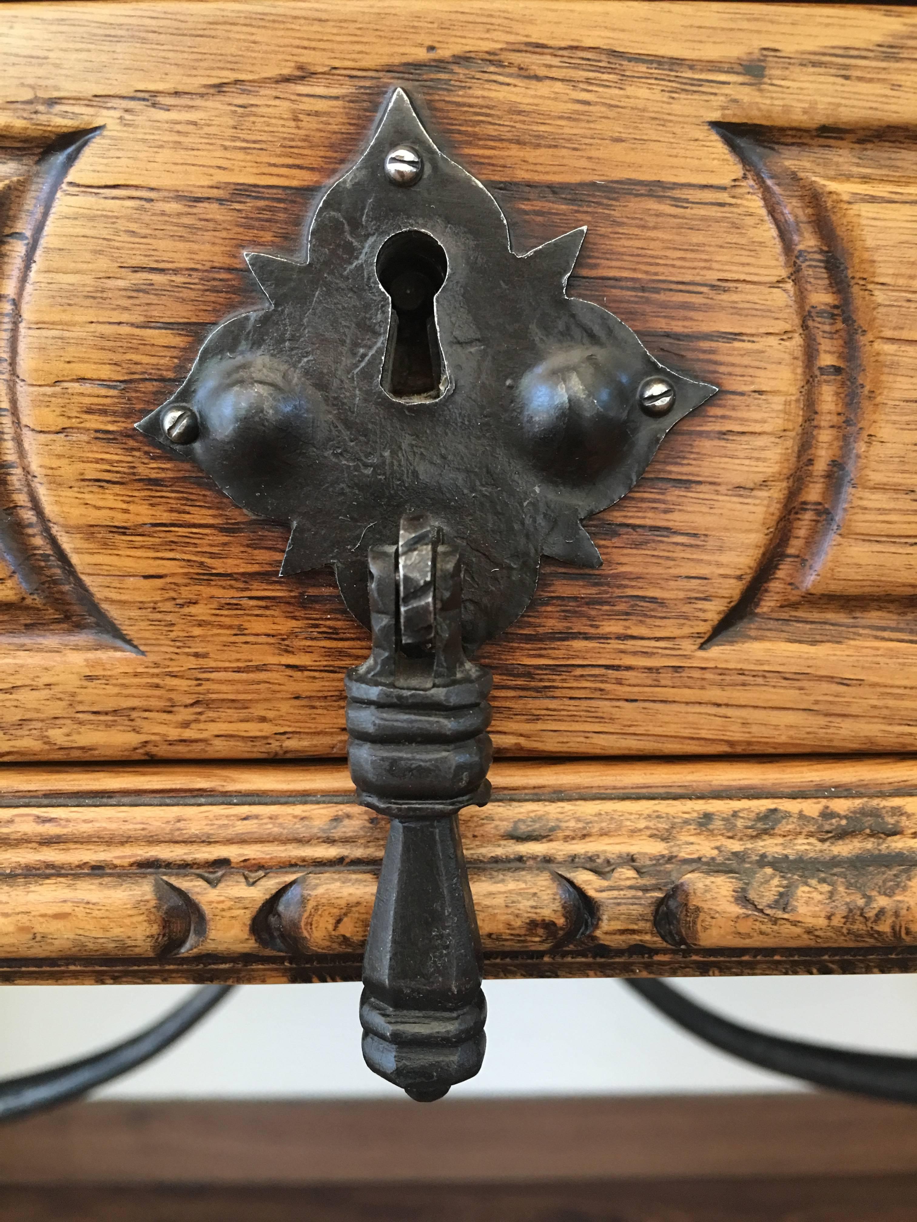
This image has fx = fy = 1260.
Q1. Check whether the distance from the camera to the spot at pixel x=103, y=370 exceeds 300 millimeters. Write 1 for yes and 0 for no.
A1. 0

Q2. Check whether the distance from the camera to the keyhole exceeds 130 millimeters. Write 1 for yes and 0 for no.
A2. 1

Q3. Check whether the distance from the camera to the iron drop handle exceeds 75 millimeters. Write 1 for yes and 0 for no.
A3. 1

